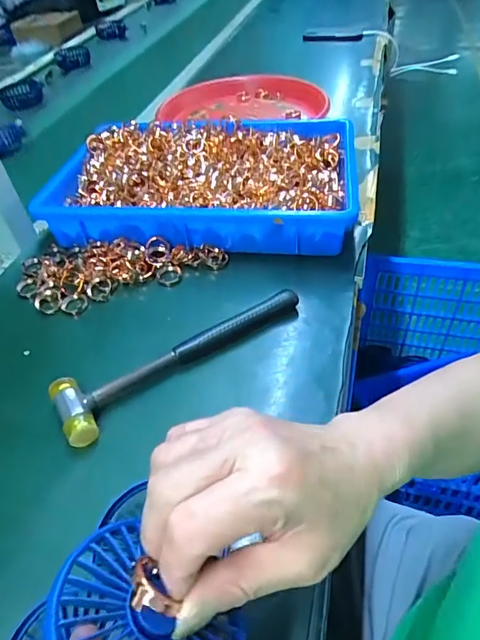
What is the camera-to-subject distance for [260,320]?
1.379ft

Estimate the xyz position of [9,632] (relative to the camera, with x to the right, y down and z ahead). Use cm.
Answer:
(-14.2, 19.3, 27.3)

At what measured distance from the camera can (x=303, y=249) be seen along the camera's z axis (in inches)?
19.30

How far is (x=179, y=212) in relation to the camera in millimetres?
465

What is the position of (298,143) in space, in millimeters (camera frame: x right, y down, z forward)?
(78, -235, 587)

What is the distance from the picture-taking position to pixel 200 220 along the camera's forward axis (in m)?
0.471

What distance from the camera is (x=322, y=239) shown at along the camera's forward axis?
0.477m

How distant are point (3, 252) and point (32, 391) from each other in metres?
0.218

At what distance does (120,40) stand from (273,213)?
0.941 meters

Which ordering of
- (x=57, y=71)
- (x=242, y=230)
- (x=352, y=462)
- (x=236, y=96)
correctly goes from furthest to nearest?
(x=57, y=71) → (x=236, y=96) → (x=242, y=230) → (x=352, y=462)

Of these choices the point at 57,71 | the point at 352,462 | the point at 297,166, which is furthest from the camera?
the point at 57,71

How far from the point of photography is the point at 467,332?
42.02 inches

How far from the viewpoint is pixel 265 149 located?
585 millimetres

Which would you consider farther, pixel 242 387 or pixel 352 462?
pixel 242 387

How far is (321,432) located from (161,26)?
1.173 m

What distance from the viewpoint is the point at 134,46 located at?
1.093 meters

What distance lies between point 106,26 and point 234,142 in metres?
0.778

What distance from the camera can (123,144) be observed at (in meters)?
0.584

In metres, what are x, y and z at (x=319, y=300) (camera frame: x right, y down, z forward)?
(0.082, -0.020, 0.455)

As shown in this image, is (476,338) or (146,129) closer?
(146,129)

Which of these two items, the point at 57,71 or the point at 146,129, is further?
the point at 57,71

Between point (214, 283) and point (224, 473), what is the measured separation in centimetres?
33.8
